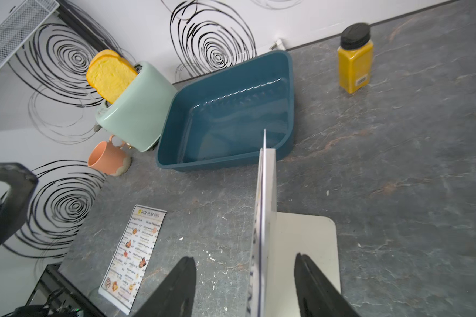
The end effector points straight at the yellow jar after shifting 0.195 m right and 0.080 m up.
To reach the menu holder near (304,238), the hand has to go right.
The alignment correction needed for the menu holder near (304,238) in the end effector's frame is 0.095 m right and 0.145 m down.
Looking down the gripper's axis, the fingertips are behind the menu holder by 0.147 m.
